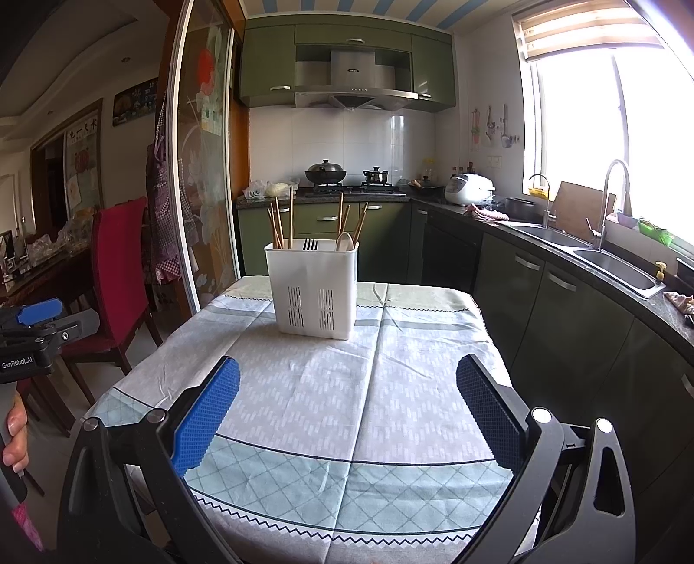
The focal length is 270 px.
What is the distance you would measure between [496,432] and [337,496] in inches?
8.55

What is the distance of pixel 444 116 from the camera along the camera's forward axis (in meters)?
1.96

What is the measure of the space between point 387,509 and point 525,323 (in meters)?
0.94

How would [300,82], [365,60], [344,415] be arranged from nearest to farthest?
[344,415], [365,60], [300,82]

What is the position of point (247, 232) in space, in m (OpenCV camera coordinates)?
(-0.698, -0.386, 1.808)

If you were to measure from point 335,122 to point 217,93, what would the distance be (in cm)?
116.1

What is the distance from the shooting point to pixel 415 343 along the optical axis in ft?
1.43

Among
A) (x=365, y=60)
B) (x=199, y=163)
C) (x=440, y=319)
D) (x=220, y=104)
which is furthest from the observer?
(x=365, y=60)

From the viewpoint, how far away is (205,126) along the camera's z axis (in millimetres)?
1082

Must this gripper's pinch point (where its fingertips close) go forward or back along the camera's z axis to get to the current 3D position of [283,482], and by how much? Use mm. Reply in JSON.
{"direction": "forward", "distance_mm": 88}

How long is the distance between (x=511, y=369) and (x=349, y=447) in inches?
38.71

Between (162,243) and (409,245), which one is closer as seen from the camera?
(162,243)

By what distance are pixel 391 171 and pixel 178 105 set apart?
1936mm

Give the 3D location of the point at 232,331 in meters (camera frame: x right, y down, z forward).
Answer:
(-0.213, 0.085, 0.472)

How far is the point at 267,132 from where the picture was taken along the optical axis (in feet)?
6.56

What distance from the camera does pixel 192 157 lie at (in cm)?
98.3

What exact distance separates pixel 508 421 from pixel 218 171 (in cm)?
172.8

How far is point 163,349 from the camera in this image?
402mm

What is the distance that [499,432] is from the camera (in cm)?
6.7

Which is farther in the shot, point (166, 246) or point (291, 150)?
point (291, 150)

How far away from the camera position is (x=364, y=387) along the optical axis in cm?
34.9

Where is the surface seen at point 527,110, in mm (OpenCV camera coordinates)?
(1169, -1128, 1127)

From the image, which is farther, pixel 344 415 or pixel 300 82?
pixel 300 82

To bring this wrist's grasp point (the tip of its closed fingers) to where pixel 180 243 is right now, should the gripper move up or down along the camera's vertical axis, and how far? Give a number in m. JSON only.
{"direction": "up", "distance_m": 0.207}

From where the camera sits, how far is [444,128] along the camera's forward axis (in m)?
2.02

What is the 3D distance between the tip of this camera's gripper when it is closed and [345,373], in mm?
263

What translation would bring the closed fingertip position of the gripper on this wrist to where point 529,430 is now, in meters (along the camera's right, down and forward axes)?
(0.054, 0.007, -0.072)
